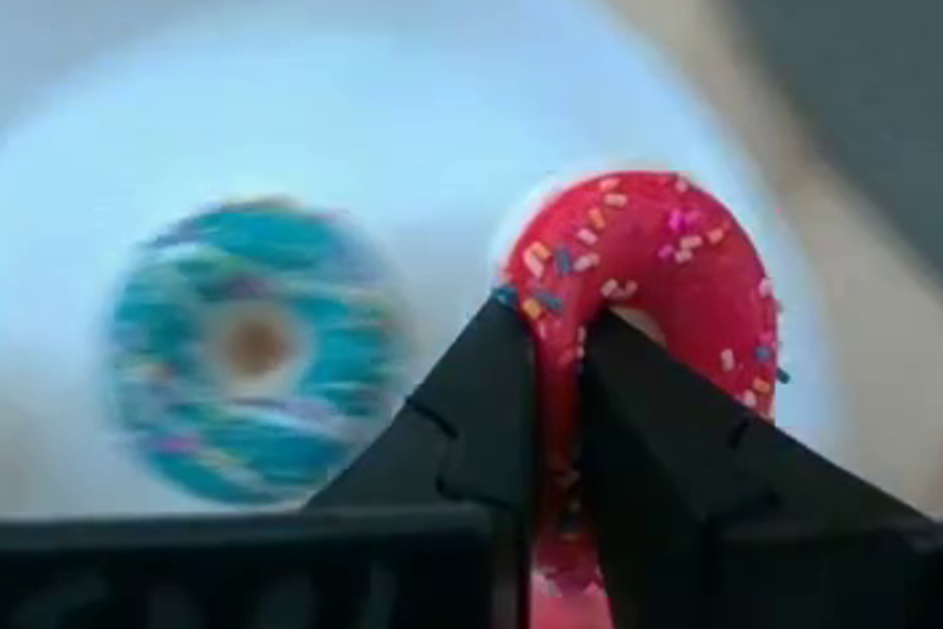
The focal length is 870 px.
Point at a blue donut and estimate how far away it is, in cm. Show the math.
Location: (254, 337)
Edges: (110, 351), (403, 351)
Apparent size = 403 - 110 = 293 px
Real size ~ 4.9 cm
Distance = focal length * real size / apparent size = 870 * 4.9 / 293 = 14.5 cm
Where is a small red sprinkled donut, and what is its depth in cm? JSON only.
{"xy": [632, 243], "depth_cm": 9.8}
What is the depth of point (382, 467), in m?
0.07
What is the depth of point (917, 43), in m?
0.21
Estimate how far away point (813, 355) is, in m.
0.19
